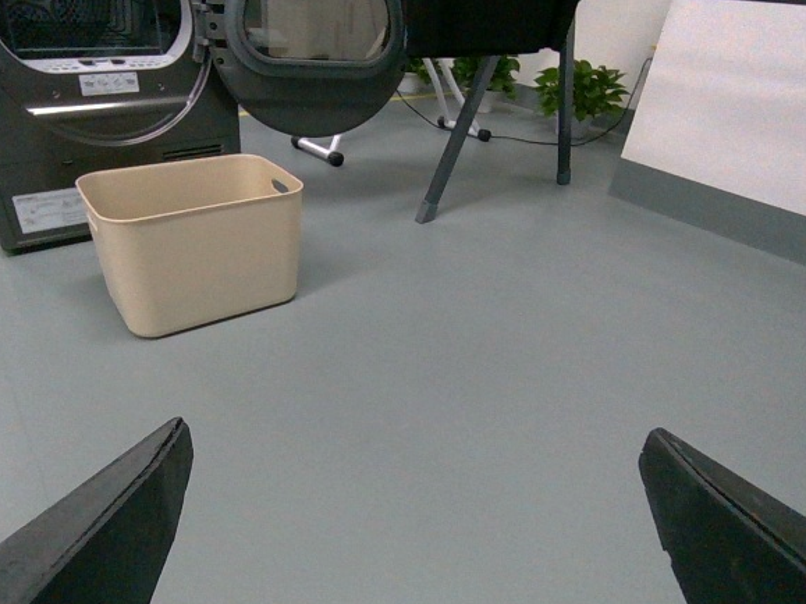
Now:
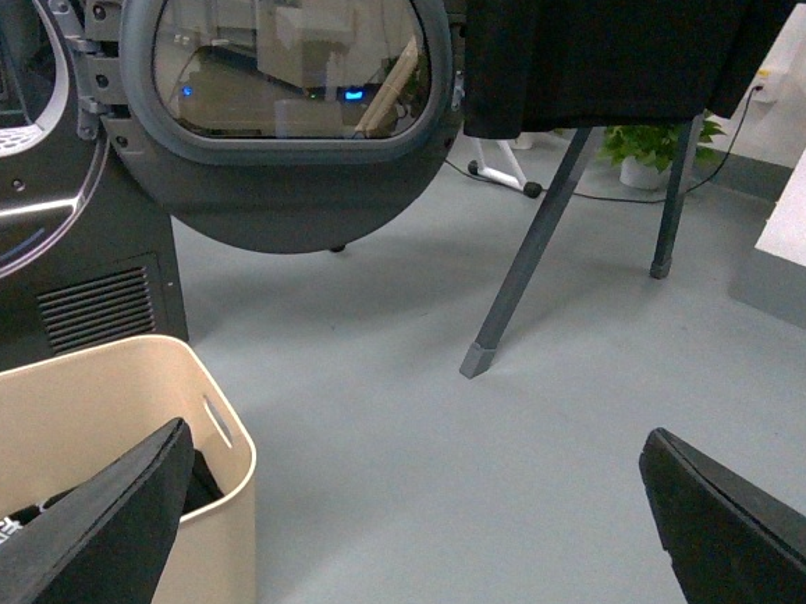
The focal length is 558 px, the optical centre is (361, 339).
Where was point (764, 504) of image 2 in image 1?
on the gripper
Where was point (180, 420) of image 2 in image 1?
on the gripper
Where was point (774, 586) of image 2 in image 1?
on the gripper
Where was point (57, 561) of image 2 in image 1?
on the gripper
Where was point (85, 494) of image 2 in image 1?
on the gripper
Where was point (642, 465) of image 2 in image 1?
on the gripper
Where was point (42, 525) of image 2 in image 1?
on the gripper
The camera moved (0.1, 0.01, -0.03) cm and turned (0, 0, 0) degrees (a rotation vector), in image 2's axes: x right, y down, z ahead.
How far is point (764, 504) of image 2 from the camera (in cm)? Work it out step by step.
Same point in image 1: it moves with the camera, so can't triangulate
Depth: about 7.8 cm
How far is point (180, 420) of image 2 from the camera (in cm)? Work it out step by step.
Same point in image 1: it moves with the camera, so can't triangulate
Depth: about 10.2 cm
